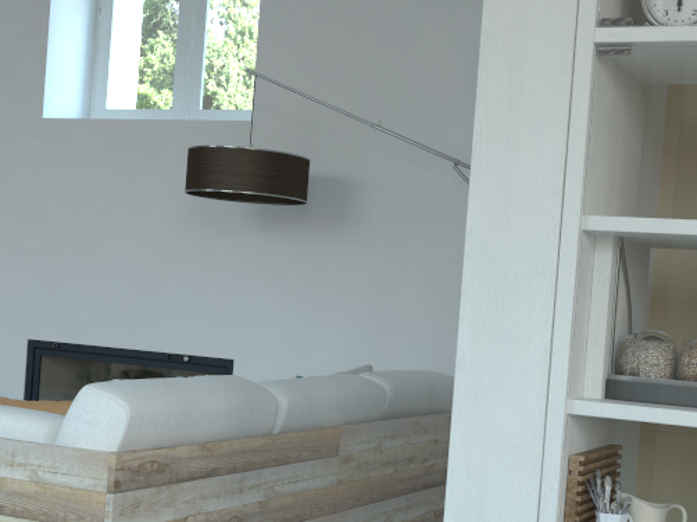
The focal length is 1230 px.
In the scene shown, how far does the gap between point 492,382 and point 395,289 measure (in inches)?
106

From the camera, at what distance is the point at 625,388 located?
220cm

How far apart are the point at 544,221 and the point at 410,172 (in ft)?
8.95

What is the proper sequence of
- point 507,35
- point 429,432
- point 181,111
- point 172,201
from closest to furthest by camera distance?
1. point 507,35
2. point 429,432
3. point 172,201
4. point 181,111

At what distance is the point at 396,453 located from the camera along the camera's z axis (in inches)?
163

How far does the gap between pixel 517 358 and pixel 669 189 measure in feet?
1.37

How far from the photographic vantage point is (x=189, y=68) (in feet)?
19.3

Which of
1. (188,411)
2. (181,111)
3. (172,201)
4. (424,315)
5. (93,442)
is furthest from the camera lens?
(181,111)

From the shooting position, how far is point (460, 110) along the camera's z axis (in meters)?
4.91

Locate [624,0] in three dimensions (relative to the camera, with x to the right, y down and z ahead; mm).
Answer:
(505, -476, 2257)

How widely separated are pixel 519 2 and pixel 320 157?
2.88 meters

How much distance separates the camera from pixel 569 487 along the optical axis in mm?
2238

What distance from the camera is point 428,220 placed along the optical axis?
494cm

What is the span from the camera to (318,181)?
5179 mm

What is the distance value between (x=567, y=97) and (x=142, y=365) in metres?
3.60

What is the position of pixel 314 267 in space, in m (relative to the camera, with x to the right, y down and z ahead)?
(-0.14, 0.03, 5.16)

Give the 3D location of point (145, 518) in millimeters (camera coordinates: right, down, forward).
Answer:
(-474, 602, 2888)

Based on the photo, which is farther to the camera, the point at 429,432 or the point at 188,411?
the point at 429,432

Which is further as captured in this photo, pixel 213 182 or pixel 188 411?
pixel 213 182

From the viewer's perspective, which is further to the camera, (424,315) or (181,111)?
(181,111)

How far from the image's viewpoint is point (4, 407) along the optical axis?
306 centimetres

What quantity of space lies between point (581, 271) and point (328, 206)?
2.95m

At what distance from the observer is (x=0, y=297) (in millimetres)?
5904
